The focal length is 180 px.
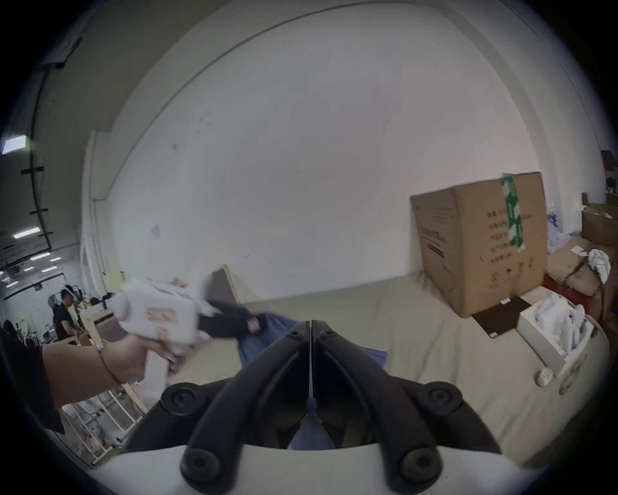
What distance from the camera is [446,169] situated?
882 millimetres

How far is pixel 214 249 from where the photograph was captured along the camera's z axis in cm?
152.1

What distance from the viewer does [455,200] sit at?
1.494ft

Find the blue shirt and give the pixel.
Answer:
(313, 436)

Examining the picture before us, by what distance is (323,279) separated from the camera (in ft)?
4.205

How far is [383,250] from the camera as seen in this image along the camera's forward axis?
112.7 cm

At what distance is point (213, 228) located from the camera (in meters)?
1.481

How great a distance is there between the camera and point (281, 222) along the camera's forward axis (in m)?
1.288

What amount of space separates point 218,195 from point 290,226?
0.724 meters

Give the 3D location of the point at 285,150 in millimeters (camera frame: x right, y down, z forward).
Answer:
(-164, -690, 1177)

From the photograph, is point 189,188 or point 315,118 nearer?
point 315,118

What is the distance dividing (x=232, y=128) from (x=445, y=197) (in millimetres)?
1597

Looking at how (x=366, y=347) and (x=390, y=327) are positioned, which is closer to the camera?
(x=366, y=347)

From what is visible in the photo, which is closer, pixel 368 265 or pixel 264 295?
pixel 368 265

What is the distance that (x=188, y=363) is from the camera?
0.680 m

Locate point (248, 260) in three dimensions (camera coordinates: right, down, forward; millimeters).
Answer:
(-497, 106, 1435)

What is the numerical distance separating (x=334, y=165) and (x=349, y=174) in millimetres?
115

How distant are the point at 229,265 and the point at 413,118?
181.7cm
